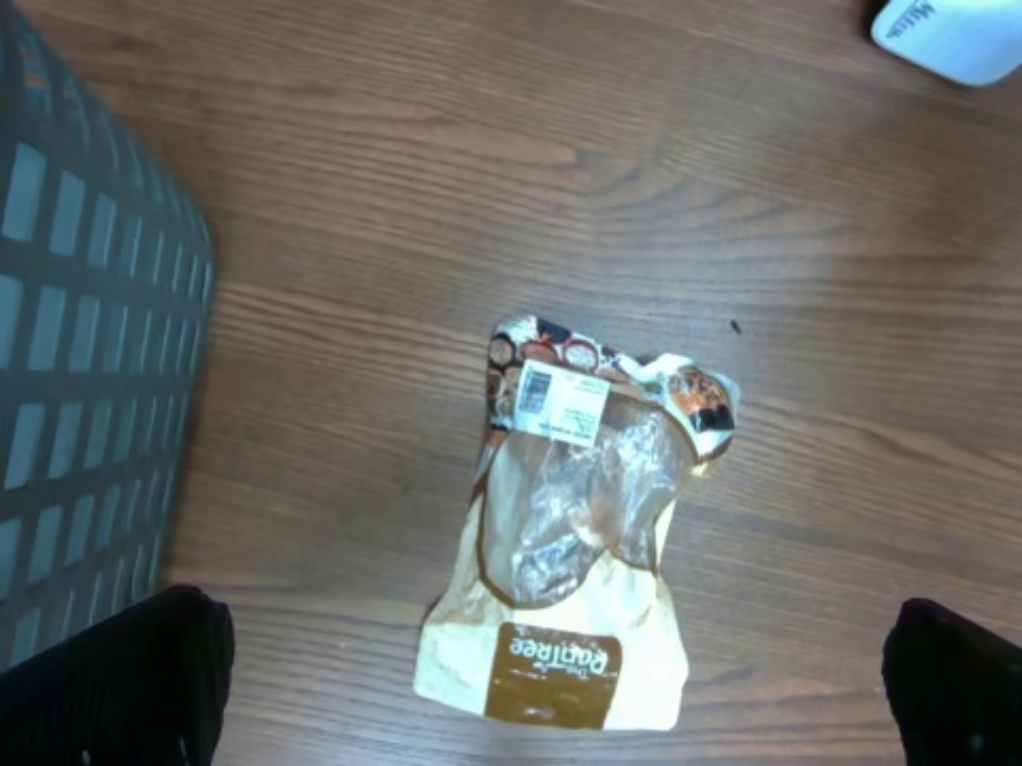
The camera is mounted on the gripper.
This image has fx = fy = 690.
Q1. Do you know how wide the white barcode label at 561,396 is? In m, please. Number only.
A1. 0.047

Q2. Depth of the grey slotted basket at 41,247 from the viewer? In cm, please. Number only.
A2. 20.5

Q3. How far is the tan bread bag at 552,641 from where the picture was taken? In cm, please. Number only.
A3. 37.4

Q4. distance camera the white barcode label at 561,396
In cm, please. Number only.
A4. 37.8

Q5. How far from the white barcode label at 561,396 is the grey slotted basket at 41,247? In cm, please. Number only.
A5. 23.9

